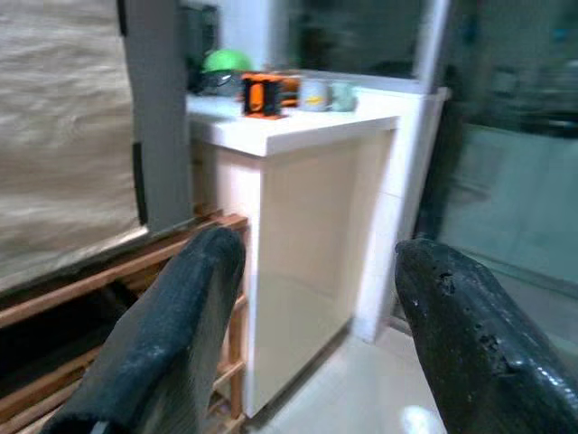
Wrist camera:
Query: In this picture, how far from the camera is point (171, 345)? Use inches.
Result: Around 2.3 inches.
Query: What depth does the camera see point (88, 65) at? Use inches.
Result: Around 16.3 inches.
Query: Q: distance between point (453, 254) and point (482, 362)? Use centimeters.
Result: Around 2.5 centimeters.
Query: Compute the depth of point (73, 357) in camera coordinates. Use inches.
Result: Around 21.4 inches.
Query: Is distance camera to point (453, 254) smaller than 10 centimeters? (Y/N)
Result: Y.
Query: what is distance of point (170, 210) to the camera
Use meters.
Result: Around 0.569 meters.
